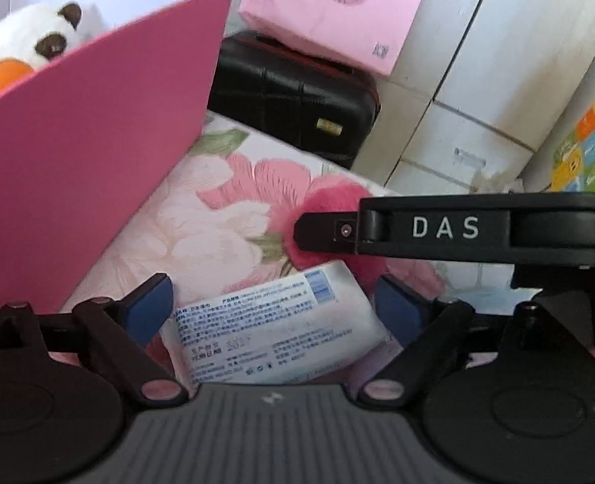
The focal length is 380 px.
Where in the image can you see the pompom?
(337, 202)

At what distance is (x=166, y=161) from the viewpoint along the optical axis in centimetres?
20.1

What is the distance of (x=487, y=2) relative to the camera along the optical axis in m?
0.624

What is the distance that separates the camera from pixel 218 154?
0.238 m

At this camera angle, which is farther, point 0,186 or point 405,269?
point 405,269

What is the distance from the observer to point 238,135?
0.840ft

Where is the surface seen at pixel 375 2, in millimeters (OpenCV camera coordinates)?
(151, -427, 581)

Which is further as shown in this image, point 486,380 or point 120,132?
point 120,132

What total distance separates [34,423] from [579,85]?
107.8 centimetres

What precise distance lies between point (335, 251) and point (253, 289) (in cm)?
3.9

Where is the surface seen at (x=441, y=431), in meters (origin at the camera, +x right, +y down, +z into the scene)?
(0.024, 0.031, 0.053)

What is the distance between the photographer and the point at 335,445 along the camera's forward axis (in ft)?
0.164

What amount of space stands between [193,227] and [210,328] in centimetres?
8.0

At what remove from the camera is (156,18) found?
0.112 metres

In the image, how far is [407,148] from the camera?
936 millimetres

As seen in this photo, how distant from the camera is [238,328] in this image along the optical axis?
134 mm

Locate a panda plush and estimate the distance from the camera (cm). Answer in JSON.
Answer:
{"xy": [26, 34], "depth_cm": 14.8}

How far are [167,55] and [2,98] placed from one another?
8.8cm

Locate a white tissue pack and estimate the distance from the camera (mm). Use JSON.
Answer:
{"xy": [271, 330], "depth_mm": 135}

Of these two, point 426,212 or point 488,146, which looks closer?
point 426,212

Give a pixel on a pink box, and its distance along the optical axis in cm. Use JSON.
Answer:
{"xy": [26, 182], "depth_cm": 8.6}
